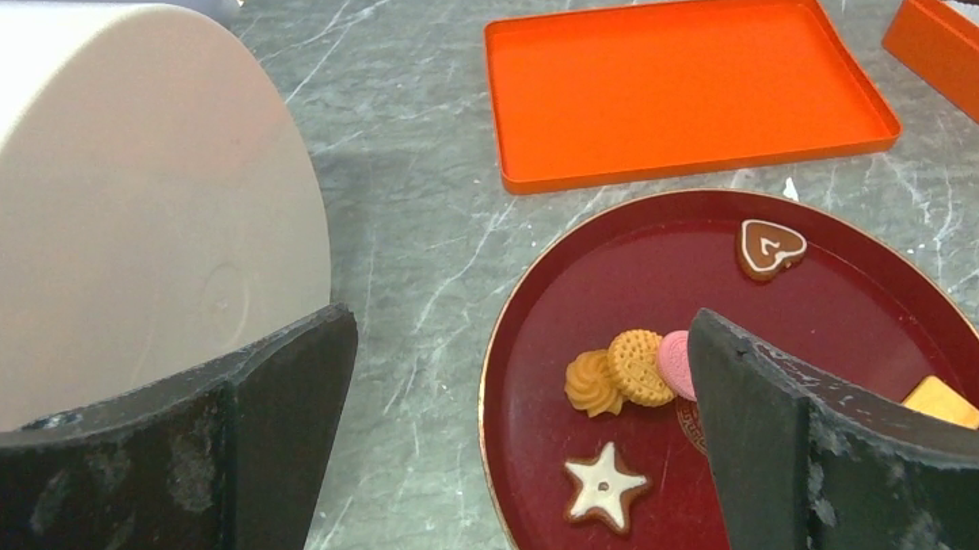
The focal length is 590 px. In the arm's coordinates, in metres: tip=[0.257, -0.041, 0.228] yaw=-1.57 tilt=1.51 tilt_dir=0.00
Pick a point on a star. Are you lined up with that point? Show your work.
Star: pixel (606, 485)
Spot straight below the gripper: (535, 501)
Gap right in the picture ≈ 0.039 m
Gap up in the picture ≈ 0.006 m
Picture right, in the arm's axes = (cos(yaw), sin(yaw)) = (cos(-1.57), sin(-1.57)) = (0.001, -1.000)
Picture up, in the arm's axes = (-sin(yaw), cos(yaw)) = (1.000, 0.001)
Move = gap right × picture right + gap up × picture up = 0.039 × (0.001, -1.000) + 0.006 × (1.000, 0.001) = (0.006, -0.039) m
New position = tip + move = (0.257, -0.041) + (0.006, -0.039) = (0.263, -0.080) m
Length of the move = √(0.006² + (-0.039)²) = 0.039 m
Lined up (within 0.02 m)? 0.039 ≥ 0.02, so no
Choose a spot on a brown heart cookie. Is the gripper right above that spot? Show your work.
Brown heart cookie: pixel (770, 249)
Spot straight below the gripper: (535, 501)
Gap right in the picture ≈ 0.159 m
Gap up in the picture ≈ 0.160 m
Picture right, in the arm's axes = (cos(yaw), sin(yaw)) = (cos(-1.57), sin(-1.57)) = (0.001, -1.000)
Picture up, in the arm's axes = (-sin(yaw), cos(yaw)) = (1.000, 0.001)
Move = gap right × picture right + gap up × picture up = 0.159 × (0.001, -1.000) + 0.160 × (1.000, 0.001) = (0.160, -0.159) m
New position = tip + move = (0.257, -0.041) + (0.160, -0.159) = (0.417, -0.200) m
Length of the move = √(0.160² + (-0.159)²) = 0.226 m
Lined up (within 0.02 m)? 0.226 ≥ 0.02, so no
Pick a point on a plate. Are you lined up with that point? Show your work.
Plate: pixel (850, 310)
Spot straight below the gripper: (535, 501)
Gap right in the picture ≈ 0.207 m
Gap up in the picture ≈ 0.118 m
Picture right, in the arm's axes = (cos(yaw), sin(yaw)) = (cos(-1.57), sin(-1.57)) = (0.001, -1.000)
Picture up, in the arm's axes = (-sin(yaw), cos(yaw)) = (1.000, 0.001)
Move = gap right × picture right + gap up × picture up = 0.207 × (0.001, -1.000) + 0.118 × (1.000, 0.001) = (0.118, -0.207) m
New position = tip + move = (0.257, -0.041) + (0.118, -0.207) = (0.375, -0.248) m
Length of the move = √(0.118² + (-0.207)²) = 0.238 m
Lined up (within 0.02 m)? 0.238 ≥ 0.02, so no
